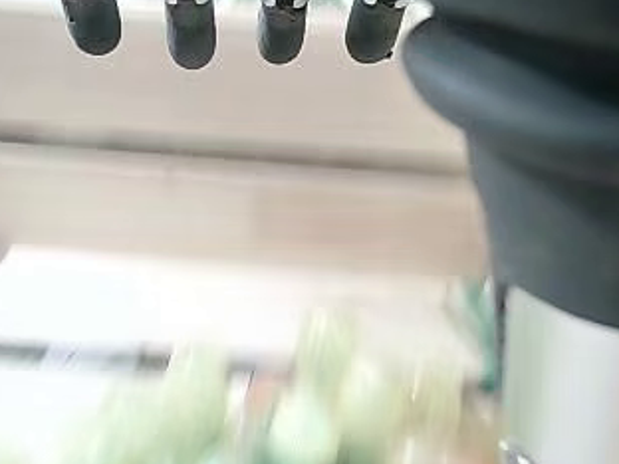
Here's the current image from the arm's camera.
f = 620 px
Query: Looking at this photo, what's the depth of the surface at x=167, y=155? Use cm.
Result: Close to 29.5 centimetres.
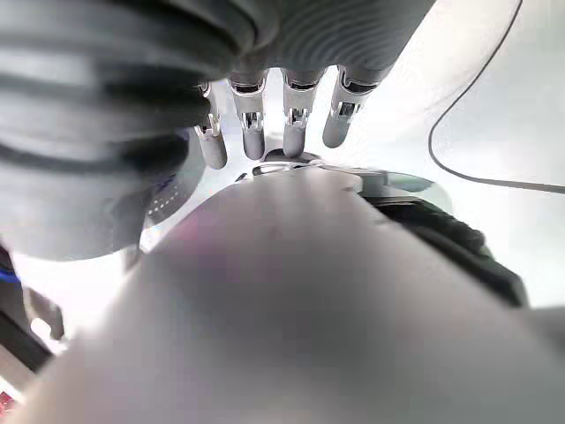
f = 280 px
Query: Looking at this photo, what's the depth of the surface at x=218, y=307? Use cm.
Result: Close to 6.4 centimetres.
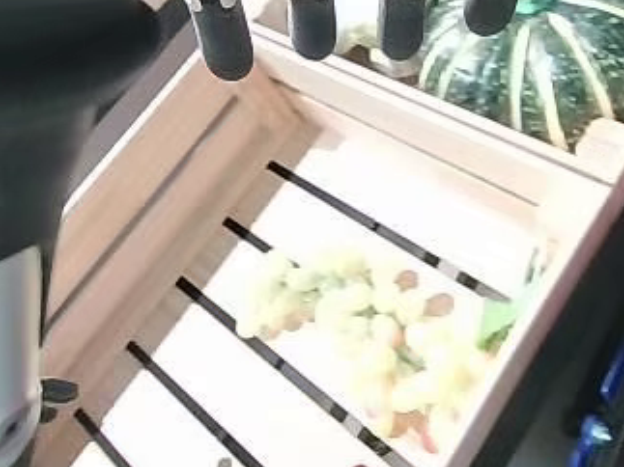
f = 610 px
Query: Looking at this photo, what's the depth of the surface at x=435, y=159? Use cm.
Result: Close to 51.3 centimetres.
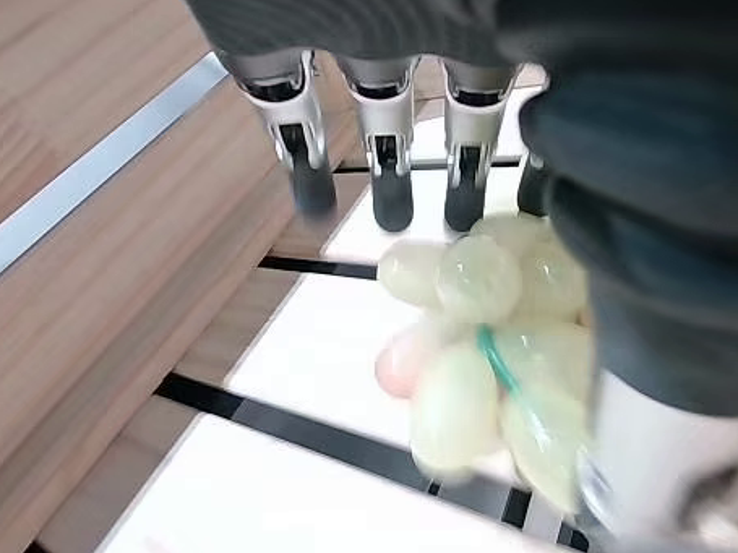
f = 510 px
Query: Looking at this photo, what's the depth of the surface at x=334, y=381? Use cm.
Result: Close to 18.9 centimetres.
